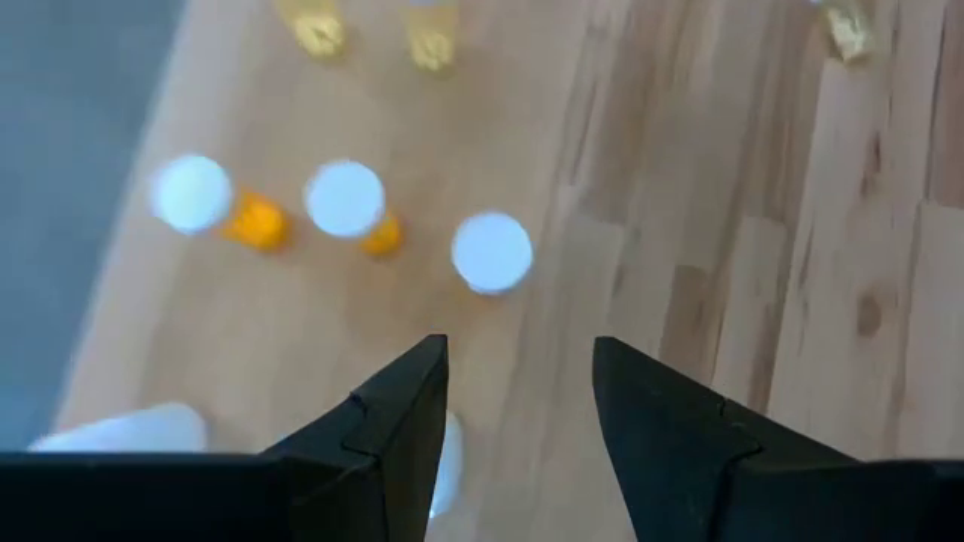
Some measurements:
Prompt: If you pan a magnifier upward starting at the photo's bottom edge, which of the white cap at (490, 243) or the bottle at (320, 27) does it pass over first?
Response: the white cap

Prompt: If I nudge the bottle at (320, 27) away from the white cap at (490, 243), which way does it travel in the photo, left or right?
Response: left

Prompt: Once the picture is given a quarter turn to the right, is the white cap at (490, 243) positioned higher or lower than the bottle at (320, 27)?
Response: lower

